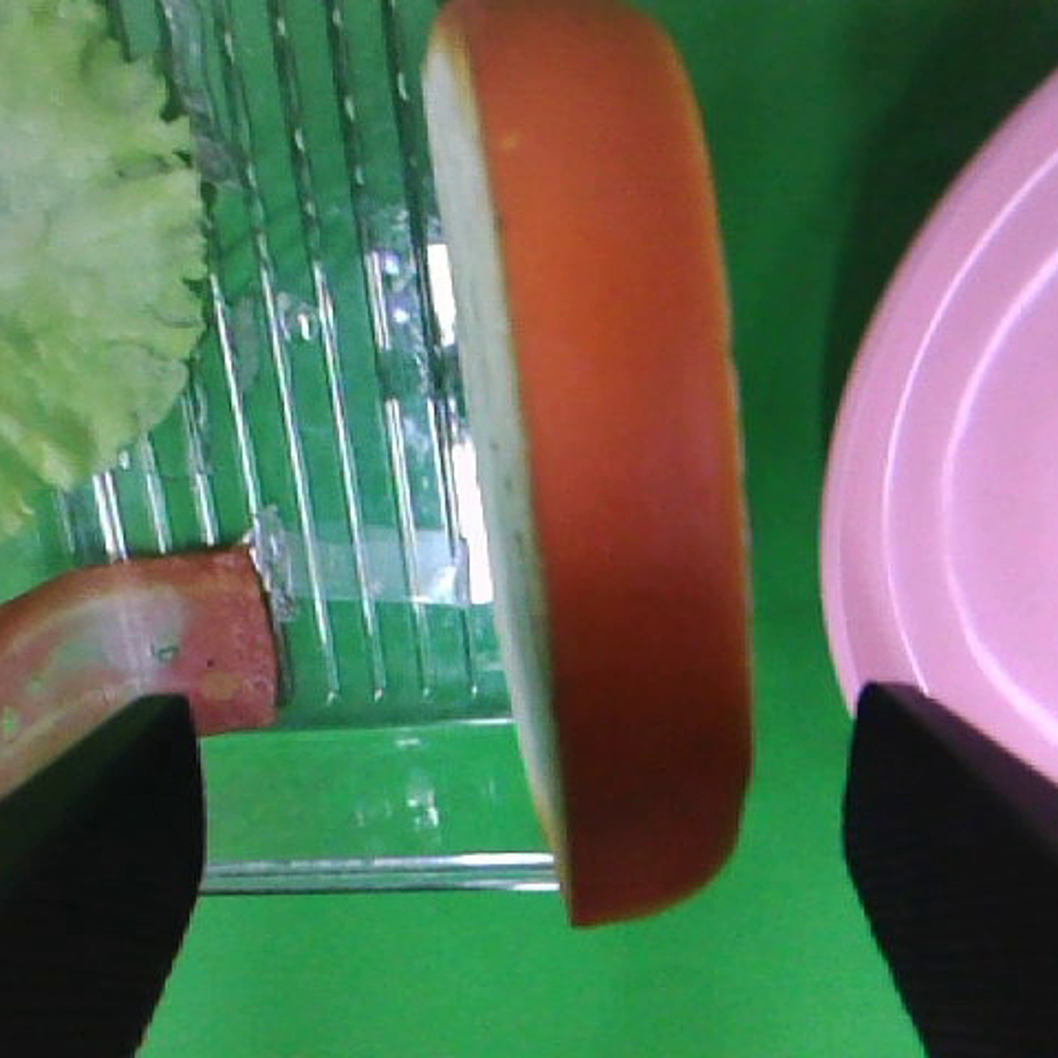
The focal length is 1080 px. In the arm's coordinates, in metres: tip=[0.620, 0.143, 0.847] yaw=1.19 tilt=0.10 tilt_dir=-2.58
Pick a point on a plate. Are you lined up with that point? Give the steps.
Plate: pixel (1026, 494)
Where the gripper would land: (554, 469)
Gap right in the image ≈ 0.093 m
Gap up in the image ≈ 0.001 m
Image right, in the arm's axes = (cos(yaw), sin(yaw)) = (cos(1.19), sin(1.19)) = (0.372, 0.928)
Image up, in the arm's axes = (-sin(yaw), cos(yaw)) = (-0.928, 0.372)
Move = gap right * image right + gap up * image up = 0.093 * (0.372, 0.928) + 0.001 * (-0.928, 0.372) = (0.034, 0.087) m
Goal = tip + move = (0.620, 0.143) + (0.034, 0.087) = (0.654, 0.230) m
Length of the move = sqrt(0.034^2 + 0.087^2) = 0.093 m
Lined up (within 0.02 m)? 0.093 >= 0.02, so no
